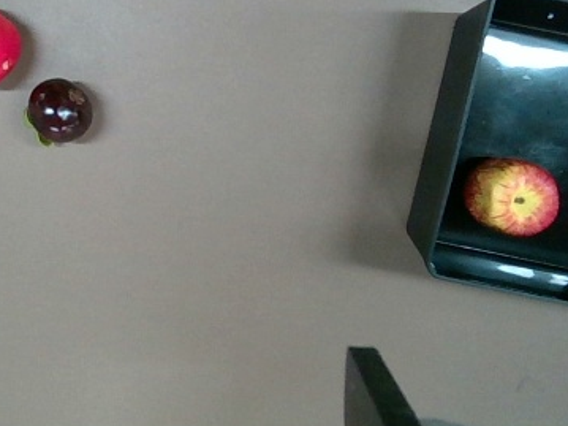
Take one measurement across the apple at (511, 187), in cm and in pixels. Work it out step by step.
Actual size ≈ 6.7 cm
Edge pixels: (511, 159), (511, 235)
Size in pixels = 235 − 159 = 76 px
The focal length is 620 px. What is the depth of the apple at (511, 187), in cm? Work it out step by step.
Distance from the camera = focal length × actual size / size in pixels = 620 × 6.7 / 76 = 54.7 cm
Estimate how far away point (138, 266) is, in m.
0.624
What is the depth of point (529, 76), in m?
0.582
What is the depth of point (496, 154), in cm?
59.2
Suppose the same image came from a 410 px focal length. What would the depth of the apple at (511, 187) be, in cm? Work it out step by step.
Distance from the camera = focal length × actual size / size in pixels = 410 × 6.7 / 76 = 36.1 cm
